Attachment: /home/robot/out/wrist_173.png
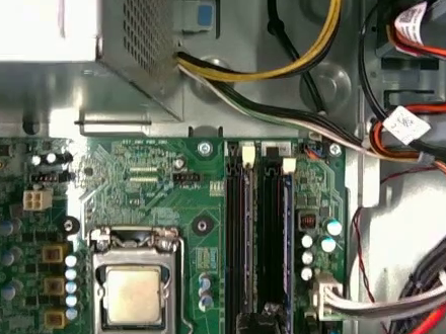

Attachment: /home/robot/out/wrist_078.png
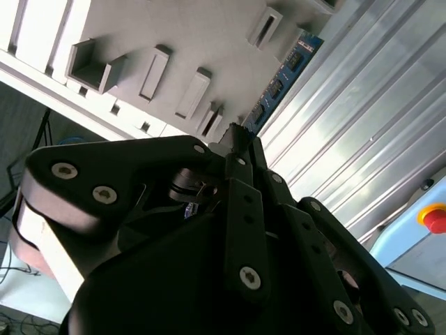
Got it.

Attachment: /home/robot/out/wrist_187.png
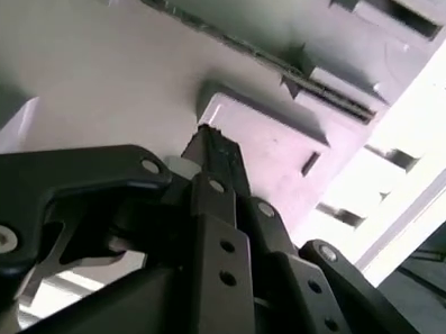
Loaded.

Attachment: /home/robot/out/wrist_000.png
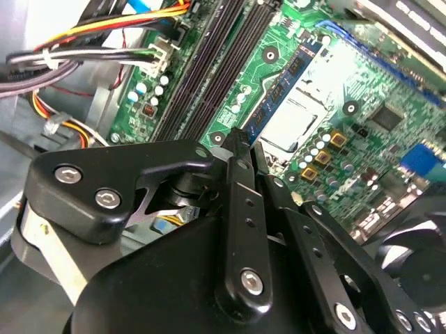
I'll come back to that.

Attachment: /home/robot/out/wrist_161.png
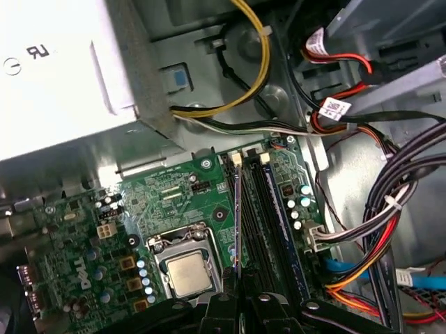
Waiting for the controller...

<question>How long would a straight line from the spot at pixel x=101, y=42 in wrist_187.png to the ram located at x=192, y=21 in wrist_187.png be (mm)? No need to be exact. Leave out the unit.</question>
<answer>43</answer>
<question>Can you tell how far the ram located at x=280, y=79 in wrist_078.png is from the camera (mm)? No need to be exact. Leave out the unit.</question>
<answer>153</answer>
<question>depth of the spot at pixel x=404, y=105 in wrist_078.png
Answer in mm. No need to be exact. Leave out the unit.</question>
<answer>310</answer>
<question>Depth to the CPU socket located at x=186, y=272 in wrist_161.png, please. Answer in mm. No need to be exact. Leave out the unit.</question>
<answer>222</answer>
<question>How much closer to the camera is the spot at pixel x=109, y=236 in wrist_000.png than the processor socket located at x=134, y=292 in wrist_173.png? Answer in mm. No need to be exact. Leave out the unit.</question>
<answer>151</answer>
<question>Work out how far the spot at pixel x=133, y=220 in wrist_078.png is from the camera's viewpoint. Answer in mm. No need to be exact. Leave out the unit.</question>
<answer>96</answer>
